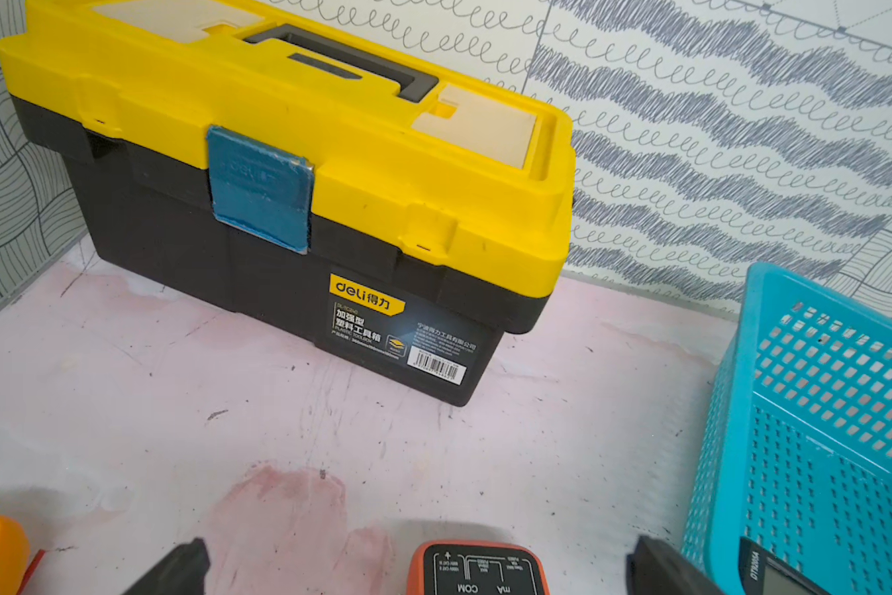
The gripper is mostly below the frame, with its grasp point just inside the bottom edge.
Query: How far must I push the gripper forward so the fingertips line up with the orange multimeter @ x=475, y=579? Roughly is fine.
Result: Approximately 9 cm.
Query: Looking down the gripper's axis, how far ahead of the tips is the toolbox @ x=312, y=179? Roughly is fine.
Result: The toolbox @ x=312, y=179 is 19 cm ahead.
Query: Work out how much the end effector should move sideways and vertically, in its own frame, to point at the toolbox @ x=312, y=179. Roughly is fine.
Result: Go 6 cm to the left and 4 cm up.
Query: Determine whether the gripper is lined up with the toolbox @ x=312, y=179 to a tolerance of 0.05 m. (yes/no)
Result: No.
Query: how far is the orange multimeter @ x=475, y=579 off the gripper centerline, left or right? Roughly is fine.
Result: 3 cm to the right.
